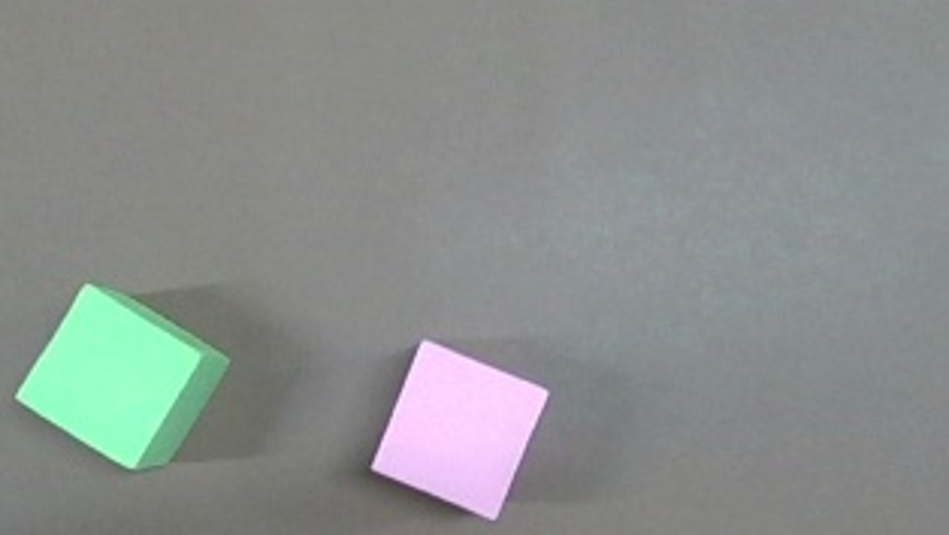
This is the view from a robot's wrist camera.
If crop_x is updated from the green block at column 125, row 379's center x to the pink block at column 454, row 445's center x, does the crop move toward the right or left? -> right
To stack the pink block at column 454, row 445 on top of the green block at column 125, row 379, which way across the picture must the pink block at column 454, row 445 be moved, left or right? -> left
